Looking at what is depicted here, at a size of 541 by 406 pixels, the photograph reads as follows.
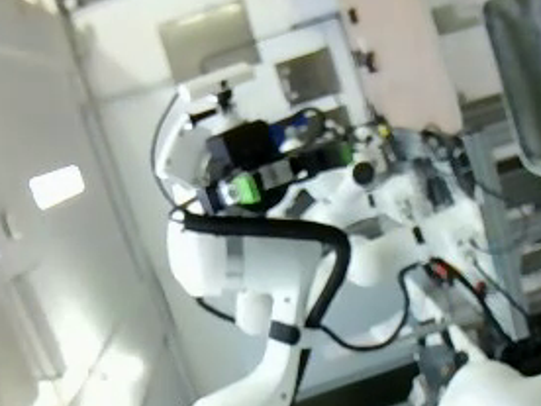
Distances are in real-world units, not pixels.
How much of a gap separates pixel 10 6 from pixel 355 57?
114.21 inches

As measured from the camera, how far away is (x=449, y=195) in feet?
6.591

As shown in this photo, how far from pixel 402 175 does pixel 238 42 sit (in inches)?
147.67

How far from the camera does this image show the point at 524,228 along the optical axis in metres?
1.884

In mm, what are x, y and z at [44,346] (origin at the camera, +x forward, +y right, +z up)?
(3300, -1099, -666)

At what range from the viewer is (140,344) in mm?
4867

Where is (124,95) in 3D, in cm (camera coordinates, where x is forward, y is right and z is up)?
(591.5, -122.5, 91.5)

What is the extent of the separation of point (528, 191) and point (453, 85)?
543 mm

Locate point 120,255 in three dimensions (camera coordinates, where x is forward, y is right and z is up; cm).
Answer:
(525.2, -111.6, -37.8)

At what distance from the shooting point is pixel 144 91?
19.422 feet

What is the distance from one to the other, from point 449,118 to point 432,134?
0.194m

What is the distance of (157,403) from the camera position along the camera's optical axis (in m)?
4.805

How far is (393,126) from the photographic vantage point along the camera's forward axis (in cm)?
245.5

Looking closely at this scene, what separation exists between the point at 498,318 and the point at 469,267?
0.175m

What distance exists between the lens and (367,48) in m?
2.424

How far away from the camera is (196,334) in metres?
5.739

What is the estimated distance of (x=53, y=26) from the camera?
5.426 metres

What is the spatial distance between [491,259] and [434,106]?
0.448 meters
